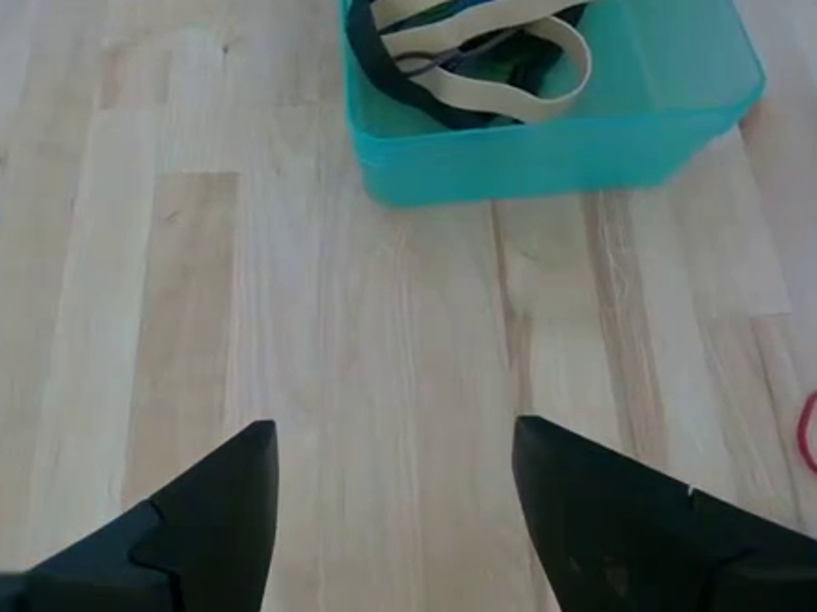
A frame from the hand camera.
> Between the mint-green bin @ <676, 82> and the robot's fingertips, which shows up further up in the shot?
The mint-green bin @ <676, 82>.
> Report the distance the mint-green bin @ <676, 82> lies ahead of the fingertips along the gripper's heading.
253 mm.
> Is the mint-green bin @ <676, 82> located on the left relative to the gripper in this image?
No.
